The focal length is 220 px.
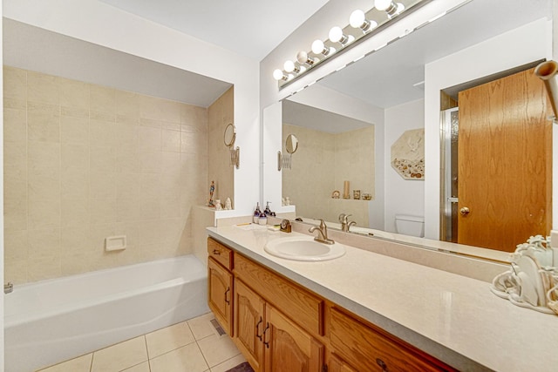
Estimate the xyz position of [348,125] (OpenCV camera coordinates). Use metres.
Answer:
(0.44, -0.38, 1.43)

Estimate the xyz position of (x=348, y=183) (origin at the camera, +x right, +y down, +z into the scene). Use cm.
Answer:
(44, -2, 143)

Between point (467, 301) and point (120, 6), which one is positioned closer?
point (467, 301)

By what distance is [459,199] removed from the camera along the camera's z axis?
95 centimetres

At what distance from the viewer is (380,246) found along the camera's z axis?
3.82 ft

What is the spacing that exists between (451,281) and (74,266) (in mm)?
2765

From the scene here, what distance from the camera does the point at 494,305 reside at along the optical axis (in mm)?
661

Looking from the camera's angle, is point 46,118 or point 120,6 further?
point 46,118

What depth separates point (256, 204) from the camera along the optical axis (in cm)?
218

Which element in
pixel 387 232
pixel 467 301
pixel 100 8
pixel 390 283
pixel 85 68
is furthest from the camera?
pixel 85 68

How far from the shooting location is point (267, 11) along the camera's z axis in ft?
5.16

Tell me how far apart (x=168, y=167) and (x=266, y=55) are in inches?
60.4

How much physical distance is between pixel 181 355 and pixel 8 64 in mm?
2522

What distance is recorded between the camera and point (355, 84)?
1.37 m

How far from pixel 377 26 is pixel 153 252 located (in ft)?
8.84

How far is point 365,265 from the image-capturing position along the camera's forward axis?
39.5 inches

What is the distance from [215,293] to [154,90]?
197 centimetres

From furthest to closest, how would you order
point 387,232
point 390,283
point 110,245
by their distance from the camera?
point 110,245 > point 387,232 > point 390,283

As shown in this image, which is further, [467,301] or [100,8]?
[100,8]

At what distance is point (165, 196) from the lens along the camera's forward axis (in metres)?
2.44

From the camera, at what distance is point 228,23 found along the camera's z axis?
1682 mm

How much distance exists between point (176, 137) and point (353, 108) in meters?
1.95

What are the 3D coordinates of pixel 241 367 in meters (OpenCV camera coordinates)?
(-0.24, 1.17, 1.44)
